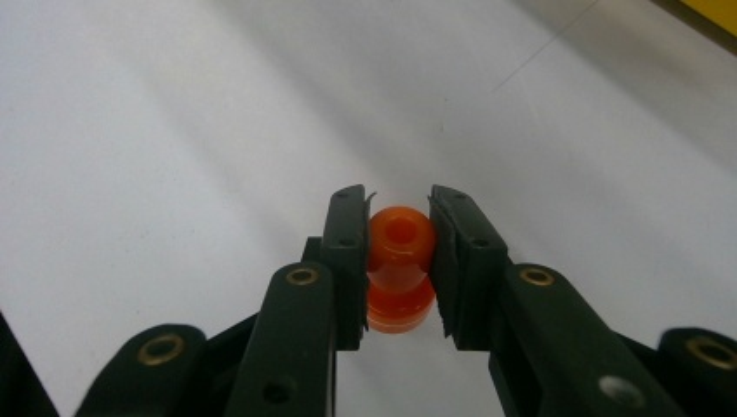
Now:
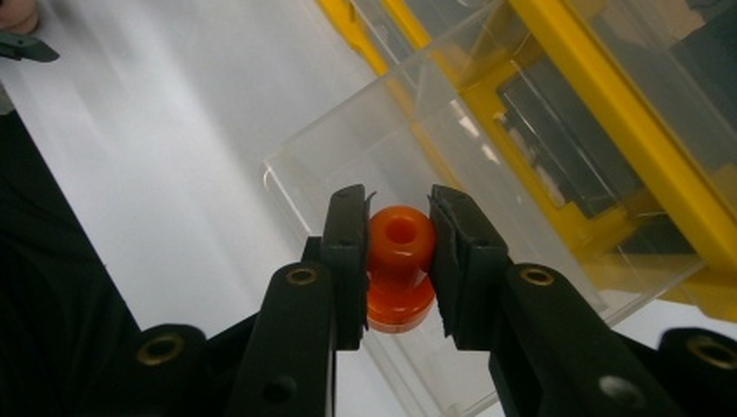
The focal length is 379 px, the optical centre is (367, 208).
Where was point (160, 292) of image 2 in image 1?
[57, 245]
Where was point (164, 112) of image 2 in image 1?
out of view
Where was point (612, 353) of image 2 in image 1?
on the gripper
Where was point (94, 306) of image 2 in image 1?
out of view
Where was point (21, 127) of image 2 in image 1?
out of view
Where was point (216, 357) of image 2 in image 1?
on the gripper
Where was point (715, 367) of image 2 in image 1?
on the gripper
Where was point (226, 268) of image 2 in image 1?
[193, 175]
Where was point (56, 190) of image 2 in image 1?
out of view
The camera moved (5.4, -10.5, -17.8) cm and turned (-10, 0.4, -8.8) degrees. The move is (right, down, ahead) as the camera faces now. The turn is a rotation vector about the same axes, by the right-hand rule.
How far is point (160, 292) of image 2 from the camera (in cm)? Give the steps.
Same point in image 1: (57, 245)
Lens distortion: small
With the camera's turn undone = (57, 245) rotated by (10, -0.4, 8.8) degrees = (53, 130)
Disparity in y = 130 - 292 = -162 px
Pixels from centre = 130 - 208 = -78 px
Depth = (focal length × move down - pixels from centre × move ahead) / disparity = (379 × (-10.5) - (-78) × (-17.8)) / (-162) = (-3979.5 - 1388.4) / (-162) = -5367.9 / (-162) = 33.1 cm
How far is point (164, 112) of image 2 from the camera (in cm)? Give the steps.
Same point in image 1: out of view, so can't triangulate
Estimated depth ≈ 34.5 cm
